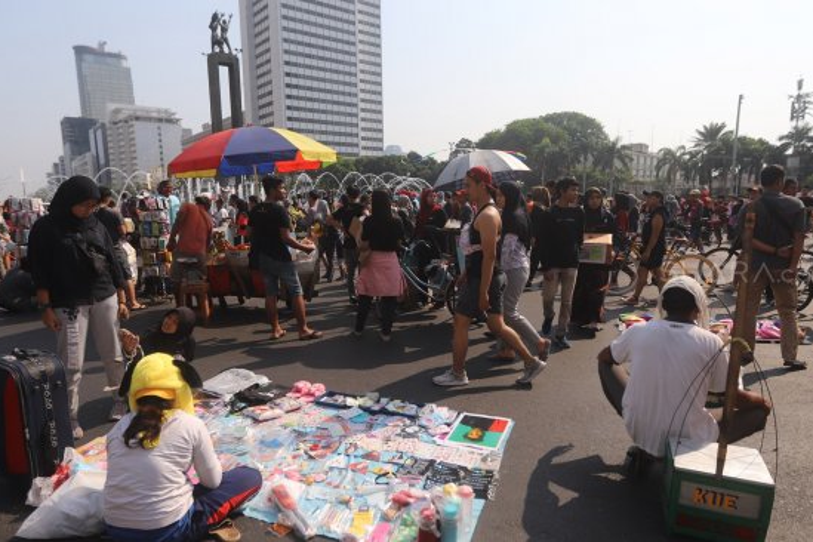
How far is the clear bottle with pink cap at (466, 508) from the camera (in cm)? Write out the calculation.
Edge pixels: (465, 485), (467, 539)
True size ~ 27.8 cm
Apparent size = sqrt((467 - 465)**2 + (539 - 485)**2) = 54 px
Focal length ~ 520 px
Distance = focal length * true size / apparent size = 520 * 27.8 / 54 = 267.7 cm
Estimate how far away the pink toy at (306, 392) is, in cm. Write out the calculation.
Edge pixels: (290, 387), (325, 393)
True size ~ 32.2 cm
Apparent size = sqrt((325 - 290)**2 + (393 - 387)**2) = 36 px
Distance = focal length * true size / apparent size = 520 * 32.2 / 36 = 465.1 cm
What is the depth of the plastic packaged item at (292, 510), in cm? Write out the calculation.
Edge pixels: (275, 482), (308, 539)
True size ~ 37.6 cm
Apparent size = sqrt((308 - 275)**2 + (539 - 482)**2) = 66 px
Distance = focal length * true size / apparent size = 520 * 37.6 / 66 = 296.2 cm
